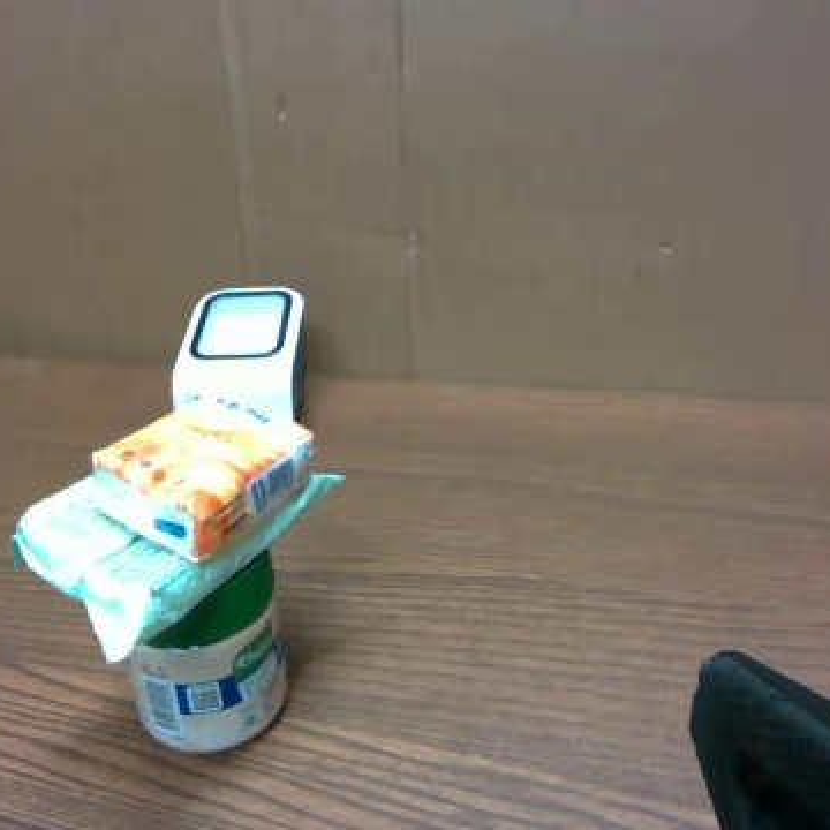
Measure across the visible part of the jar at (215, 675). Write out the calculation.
True size ≈ 6.8 cm
Opposite edges: (145, 728), (277, 630)
Size in pixels = √((277 - 145)² + (728 - 630)²) = 164 px
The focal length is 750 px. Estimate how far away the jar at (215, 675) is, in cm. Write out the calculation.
Depth = focal length · true size / size in pixels = 750 · 6.8 / 164 = 31.1 cm
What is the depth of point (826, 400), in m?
0.551
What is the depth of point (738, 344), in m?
0.556
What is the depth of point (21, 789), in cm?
30.2
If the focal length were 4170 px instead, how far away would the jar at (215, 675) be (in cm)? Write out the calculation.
Depth = focal length · true size / size in pixels = 4170 · 6.8 / 164 = 172.9 cm
